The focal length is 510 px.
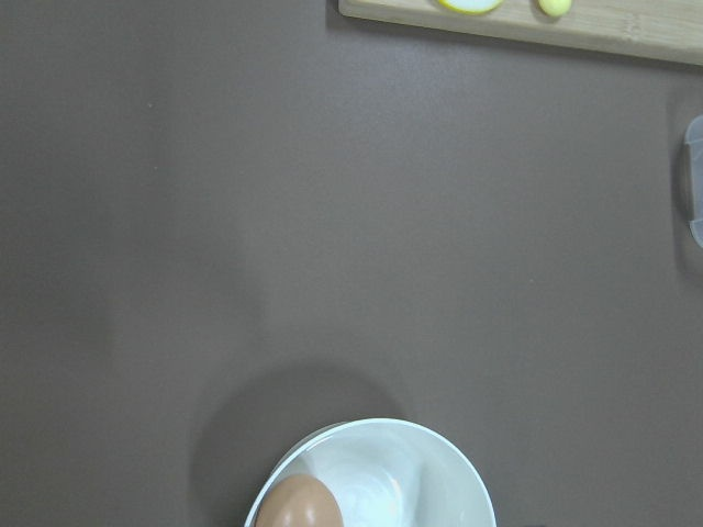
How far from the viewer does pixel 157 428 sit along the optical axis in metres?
0.250

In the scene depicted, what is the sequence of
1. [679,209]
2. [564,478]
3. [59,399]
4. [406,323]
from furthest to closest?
1. [679,209]
2. [564,478]
3. [406,323]
4. [59,399]

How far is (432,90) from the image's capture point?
0.300 meters

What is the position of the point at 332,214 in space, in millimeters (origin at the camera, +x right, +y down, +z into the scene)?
(-11, -28, 280)

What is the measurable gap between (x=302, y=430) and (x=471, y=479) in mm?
88

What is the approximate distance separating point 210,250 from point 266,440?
102mm

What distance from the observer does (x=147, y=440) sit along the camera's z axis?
249mm

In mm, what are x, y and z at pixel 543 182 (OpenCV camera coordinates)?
(118, -52, 316)

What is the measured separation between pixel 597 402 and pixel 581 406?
0.038 ft

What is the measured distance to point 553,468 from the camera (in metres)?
0.306

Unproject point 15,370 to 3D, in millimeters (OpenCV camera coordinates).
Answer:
(-156, 48, 236)

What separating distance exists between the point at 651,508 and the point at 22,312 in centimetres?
37.9

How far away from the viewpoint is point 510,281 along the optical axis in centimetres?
30.6

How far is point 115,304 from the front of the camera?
0.816 ft

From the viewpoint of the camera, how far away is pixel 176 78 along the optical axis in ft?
0.862

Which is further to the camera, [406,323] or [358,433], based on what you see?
[406,323]

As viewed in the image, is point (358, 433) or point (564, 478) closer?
point (358, 433)

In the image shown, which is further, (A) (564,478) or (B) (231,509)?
(A) (564,478)

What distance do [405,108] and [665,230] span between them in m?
0.194

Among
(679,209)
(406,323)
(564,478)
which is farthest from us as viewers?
(679,209)

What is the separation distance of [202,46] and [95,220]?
0.105 m

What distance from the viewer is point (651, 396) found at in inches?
12.90

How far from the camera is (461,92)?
30.5 centimetres
